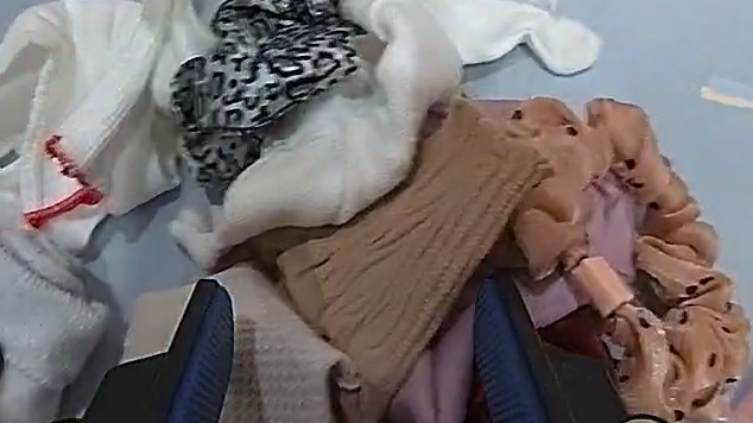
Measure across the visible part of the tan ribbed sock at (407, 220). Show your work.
Physical span ≈ 5.3 cm
Edge pixels: (328, 340), (480, 112)
Span in the image = √((480 − 328)² + (340 − 112)²) = 274 px
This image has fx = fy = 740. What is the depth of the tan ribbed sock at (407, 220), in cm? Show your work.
Depth = focal length × physical span / span in the image = 740 × 5.3 / 274 = 14.3 cm
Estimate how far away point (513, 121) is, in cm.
14.5
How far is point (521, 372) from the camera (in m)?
0.092
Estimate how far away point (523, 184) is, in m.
0.126
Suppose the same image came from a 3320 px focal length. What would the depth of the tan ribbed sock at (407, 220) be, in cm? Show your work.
Depth = focal length × physical span / span in the image = 3320 × 5.3 / 274 = 64.2 cm
